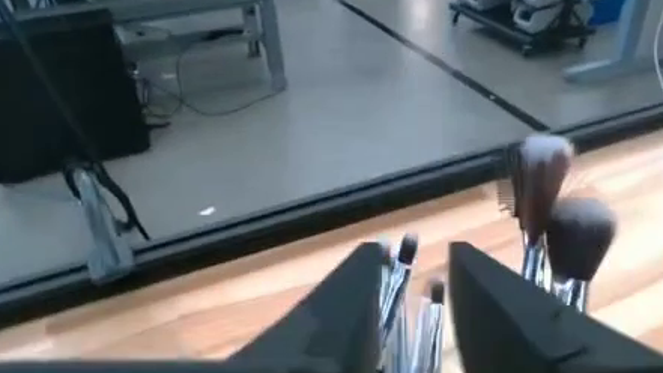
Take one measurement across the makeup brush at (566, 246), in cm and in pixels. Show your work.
True span ≈ 1.8 cm
Endpoints: (547, 238), (602, 261)
Span in pixels = √((602 − 547)² + (261 − 238)²) = 60 px
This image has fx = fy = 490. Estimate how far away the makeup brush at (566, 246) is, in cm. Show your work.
Distance = focal length × true span / span in pixels = 490 × 1.8 / 60 = 14.7 cm
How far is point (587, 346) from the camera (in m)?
0.06
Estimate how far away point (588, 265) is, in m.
0.16
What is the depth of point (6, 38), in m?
1.64
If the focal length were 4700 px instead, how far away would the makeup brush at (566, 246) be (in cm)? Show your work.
Distance = focal length × true span / span in pixels = 4700 × 1.8 / 60 = 141.0 cm
